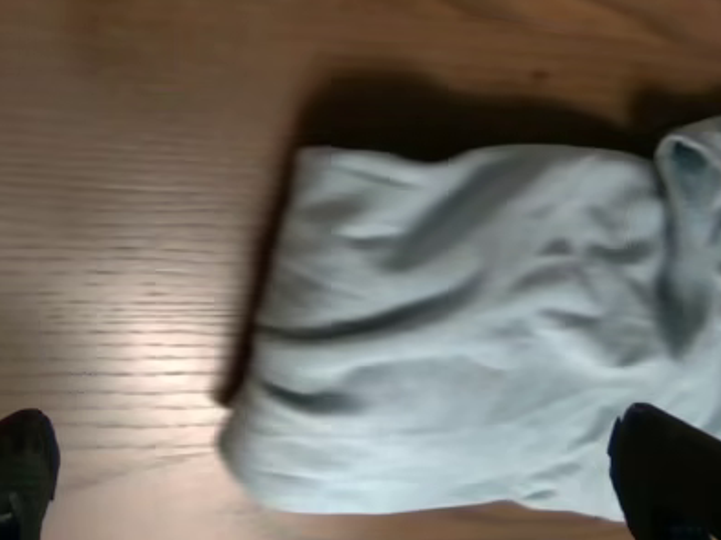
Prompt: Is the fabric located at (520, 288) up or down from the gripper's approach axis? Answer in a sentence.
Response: To aim directly at the fabric located at (520, 288), the end effector must shift, in its own frame, down.

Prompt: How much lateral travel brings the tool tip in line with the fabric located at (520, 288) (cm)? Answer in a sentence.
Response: Laterally, the fabric located at (520, 288) lies away from the gripper tips by 6.6 centimetres right.

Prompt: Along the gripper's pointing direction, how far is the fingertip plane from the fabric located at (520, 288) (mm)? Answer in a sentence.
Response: The approach-axis offset between the TCP and the fabric located at (520, 288) is 110 millimetres.

